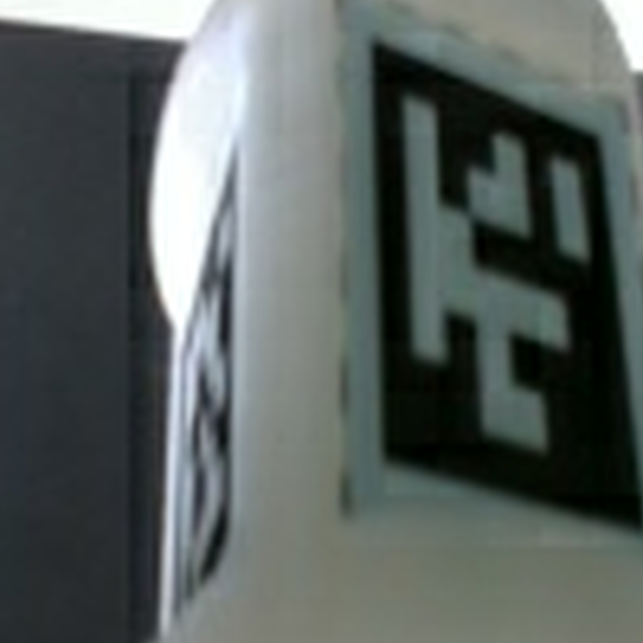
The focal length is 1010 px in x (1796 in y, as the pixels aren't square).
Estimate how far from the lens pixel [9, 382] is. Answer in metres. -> About 0.261 metres.
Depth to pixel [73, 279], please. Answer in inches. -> Its depth is about 9.7 inches.
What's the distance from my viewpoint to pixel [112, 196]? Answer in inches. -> 9.2 inches from the camera.
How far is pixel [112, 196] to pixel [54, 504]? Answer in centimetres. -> Around 7.2 centimetres, point to point.
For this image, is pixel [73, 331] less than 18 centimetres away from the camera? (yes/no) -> no
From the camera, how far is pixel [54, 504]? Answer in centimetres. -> About 28.4 centimetres from the camera.
